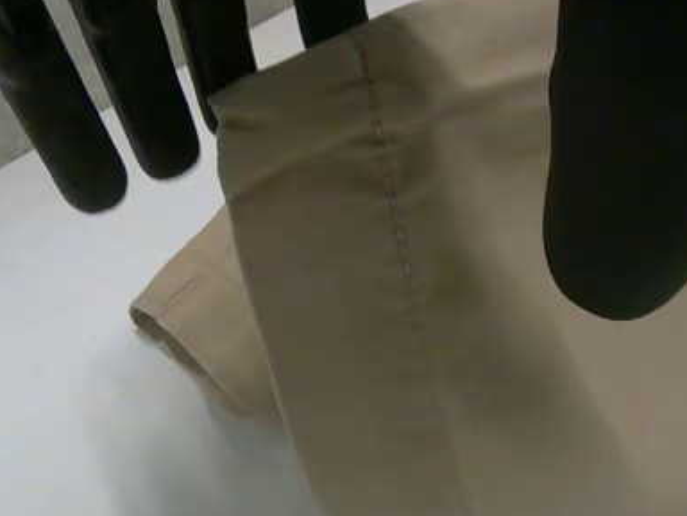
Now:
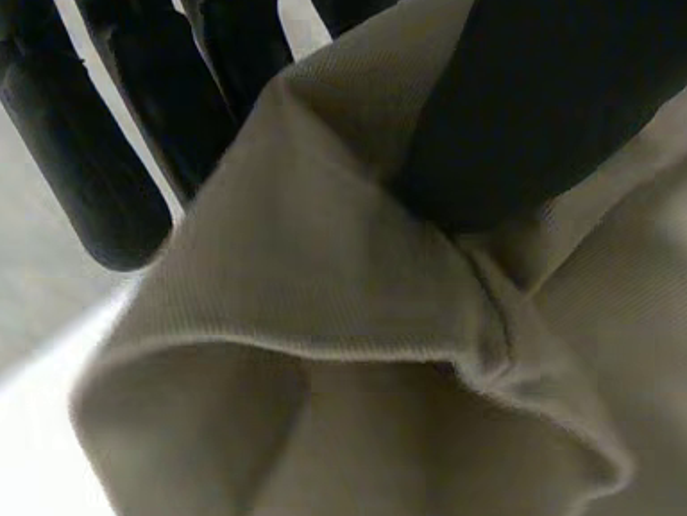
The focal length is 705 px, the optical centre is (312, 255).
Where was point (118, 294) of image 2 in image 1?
[21, 158]
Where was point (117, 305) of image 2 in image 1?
[19, 167]
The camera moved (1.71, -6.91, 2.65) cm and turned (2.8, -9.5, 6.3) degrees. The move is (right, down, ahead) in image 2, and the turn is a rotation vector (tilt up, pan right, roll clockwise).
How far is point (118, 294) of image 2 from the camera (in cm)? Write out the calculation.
Match in image 1: (21, 158)
Lens distortion: small
With the camera's turn undone = (21, 158) rotated by (-2.8, 9.5, -6.3) degrees = (145, 221)
Parallax in y = 221 - 294 = -73 px
Pixels from centre = 221 - 255 = -34 px
Depth = (focal length * move down - pixels from centre * move ahead) / parallax = (705 * (-6.91) - (-34) * 2.65) / (-73) = (-4871.55 - (-90.1)) / (-73) = -4781.45 / (-73) = 65.5 cm
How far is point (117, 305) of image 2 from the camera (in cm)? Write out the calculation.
Match in image 1: (19, 167)
Lens distortion: small
With the camera's turn undone = (19, 167) rotated by (-2.8, 9.5, -6.3) degrees = (144, 230)
Parallax in y = 230 - 305 = -75 px
Pixels from centre = 230 - 255 = -25 px
Depth = (focal length * move down - pixels from centre * move ahead) / parallax = (705 * (-6.91) - (-25) * 2.65) / (-75) = (-4871.55 - (-66.25)) / (-75) = -4805.3 / (-75) = 64.1 cm
